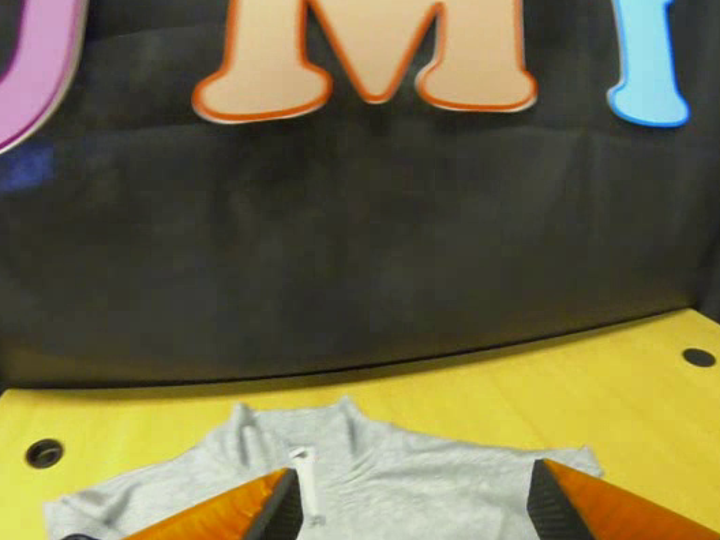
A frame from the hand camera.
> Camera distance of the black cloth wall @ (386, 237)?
451 mm
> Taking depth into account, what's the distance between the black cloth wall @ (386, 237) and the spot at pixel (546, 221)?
192 mm
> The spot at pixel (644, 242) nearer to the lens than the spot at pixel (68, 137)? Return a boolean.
false
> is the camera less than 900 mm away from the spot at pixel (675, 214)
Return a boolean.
true
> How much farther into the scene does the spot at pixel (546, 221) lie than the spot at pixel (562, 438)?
111 mm
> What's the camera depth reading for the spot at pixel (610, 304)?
542 mm
